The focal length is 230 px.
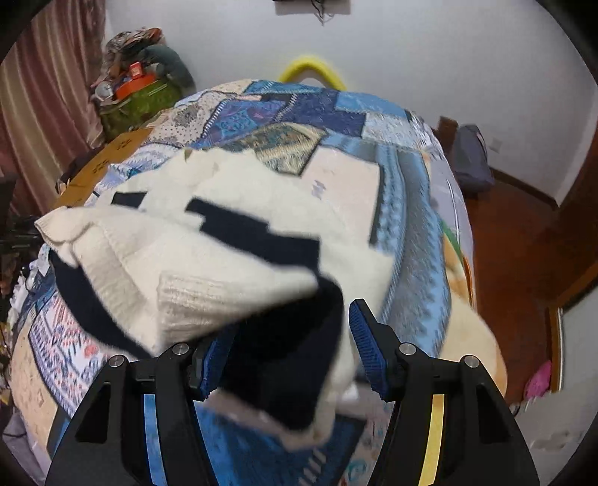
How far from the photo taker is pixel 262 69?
1113 mm

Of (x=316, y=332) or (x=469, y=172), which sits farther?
(x=469, y=172)

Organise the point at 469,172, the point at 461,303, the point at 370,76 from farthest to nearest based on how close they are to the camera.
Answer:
1. the point at 370,76
2. the point at 469,172
3. the point at 461,303

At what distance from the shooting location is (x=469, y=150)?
35.07 inches

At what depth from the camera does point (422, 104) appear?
100.0 cm

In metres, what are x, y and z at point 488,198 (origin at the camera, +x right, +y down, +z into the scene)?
(1.167, -0.294, 0.984)

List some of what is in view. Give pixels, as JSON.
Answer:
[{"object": "cream sweater", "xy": [232, 262]}]

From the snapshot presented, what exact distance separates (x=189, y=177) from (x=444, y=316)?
0.308 m

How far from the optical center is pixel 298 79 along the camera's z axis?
1.118m

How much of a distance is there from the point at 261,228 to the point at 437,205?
0.293 metres

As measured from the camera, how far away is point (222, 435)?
120 millimetres

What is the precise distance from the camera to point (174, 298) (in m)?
0.083

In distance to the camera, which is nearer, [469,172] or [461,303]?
[461,303]

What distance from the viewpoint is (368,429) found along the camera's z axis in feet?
0.427

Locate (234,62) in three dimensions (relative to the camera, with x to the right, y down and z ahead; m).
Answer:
(-0.369, -1.195, 1.097)

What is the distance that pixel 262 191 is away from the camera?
0.722 ft

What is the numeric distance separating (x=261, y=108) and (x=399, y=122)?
13.98 inches

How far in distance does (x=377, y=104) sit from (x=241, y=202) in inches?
19.99
